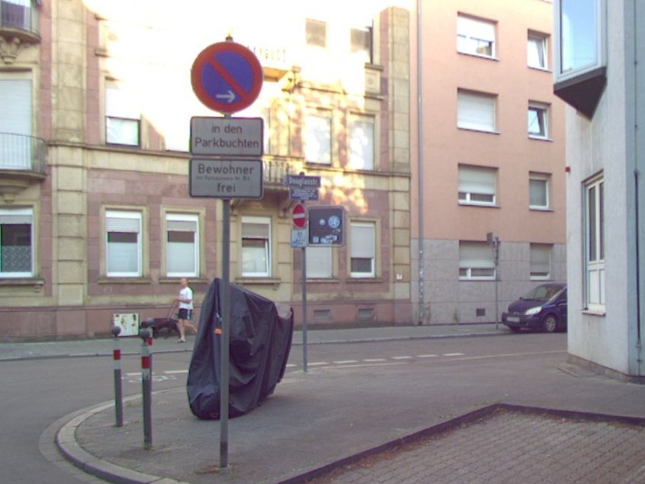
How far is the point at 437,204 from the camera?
1047 inches

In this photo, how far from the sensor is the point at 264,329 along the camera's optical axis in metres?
8.99

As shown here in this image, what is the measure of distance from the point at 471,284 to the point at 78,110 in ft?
47.1

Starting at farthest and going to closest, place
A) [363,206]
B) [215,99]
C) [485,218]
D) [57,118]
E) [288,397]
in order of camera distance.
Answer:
[485,218] > [363,206] > [57,118] > [288,397] > [215,99]

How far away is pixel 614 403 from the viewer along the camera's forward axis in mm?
8161

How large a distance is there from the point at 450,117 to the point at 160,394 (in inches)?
739

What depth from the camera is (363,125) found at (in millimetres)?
25649

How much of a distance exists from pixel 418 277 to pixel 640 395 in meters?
17.3

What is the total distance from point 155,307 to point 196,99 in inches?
639

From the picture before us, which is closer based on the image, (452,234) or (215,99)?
(215,99)

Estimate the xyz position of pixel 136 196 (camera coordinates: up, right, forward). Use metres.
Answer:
(1.23, -5.17, 21.64)

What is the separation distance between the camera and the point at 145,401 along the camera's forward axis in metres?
9.87

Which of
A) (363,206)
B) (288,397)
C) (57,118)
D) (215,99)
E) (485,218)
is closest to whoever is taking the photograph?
(215,99)

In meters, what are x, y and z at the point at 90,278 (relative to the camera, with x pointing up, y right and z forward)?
(-0.98, -6.26, 20.94)

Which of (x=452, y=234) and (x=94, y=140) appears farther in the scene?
(x=452, y=234)

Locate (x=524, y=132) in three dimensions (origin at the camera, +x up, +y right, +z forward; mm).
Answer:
(4113, 7830, 28741)

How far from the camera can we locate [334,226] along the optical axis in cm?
1273

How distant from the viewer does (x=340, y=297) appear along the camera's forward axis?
24514 millimetres

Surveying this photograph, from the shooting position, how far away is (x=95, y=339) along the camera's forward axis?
20769 millimetres

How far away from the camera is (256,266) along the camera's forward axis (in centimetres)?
2346

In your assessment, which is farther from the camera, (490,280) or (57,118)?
(490,280)

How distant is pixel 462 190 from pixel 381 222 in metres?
3.80

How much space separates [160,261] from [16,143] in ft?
15.7
